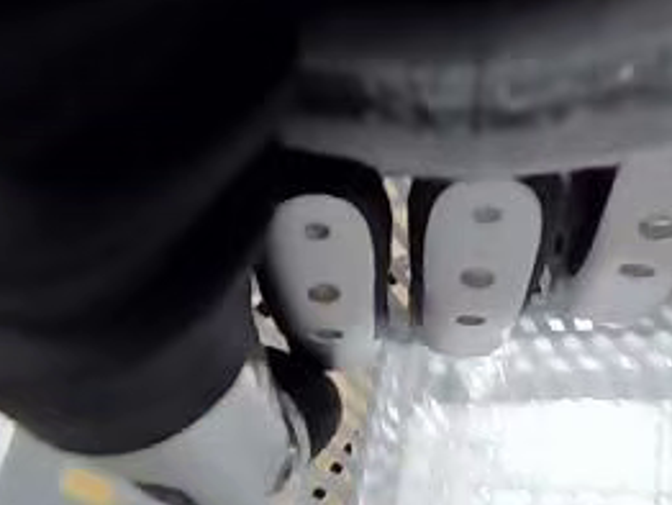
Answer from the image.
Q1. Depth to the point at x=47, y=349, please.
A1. 67 mm

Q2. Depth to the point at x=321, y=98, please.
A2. 66 mm

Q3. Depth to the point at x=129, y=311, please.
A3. 66 mm

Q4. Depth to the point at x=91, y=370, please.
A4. 70 mm

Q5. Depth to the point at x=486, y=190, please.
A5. 87 mm

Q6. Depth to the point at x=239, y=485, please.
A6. 102 mm

